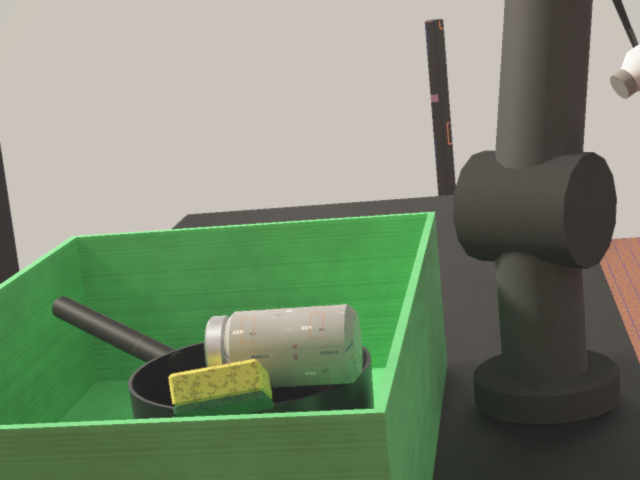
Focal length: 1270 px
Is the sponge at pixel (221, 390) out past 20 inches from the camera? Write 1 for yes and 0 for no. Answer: 1
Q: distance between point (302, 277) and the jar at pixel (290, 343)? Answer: 16.3 inches
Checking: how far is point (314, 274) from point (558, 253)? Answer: 12.2 inches
